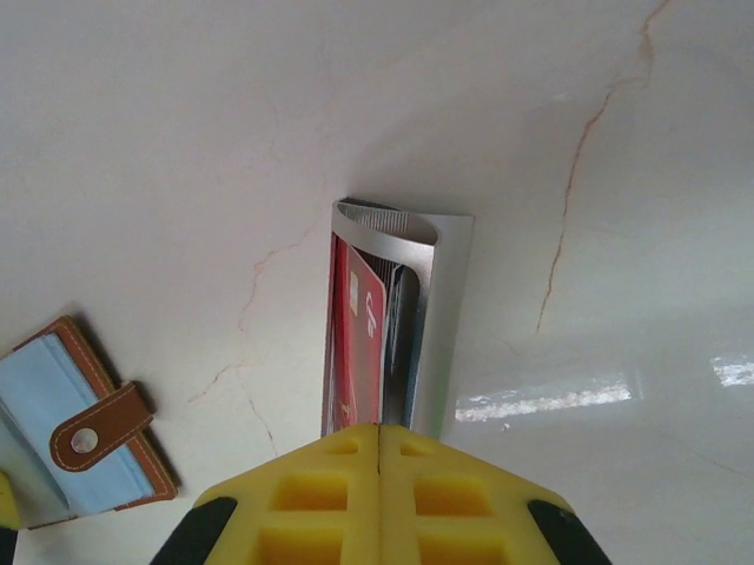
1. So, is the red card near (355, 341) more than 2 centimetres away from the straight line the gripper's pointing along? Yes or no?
No
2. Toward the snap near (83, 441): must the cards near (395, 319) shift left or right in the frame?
left
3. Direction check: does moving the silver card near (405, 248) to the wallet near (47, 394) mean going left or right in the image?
left
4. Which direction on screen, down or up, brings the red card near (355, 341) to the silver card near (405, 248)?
up
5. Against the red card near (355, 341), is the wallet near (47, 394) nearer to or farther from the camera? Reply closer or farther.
farther
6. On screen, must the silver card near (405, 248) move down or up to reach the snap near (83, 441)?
down
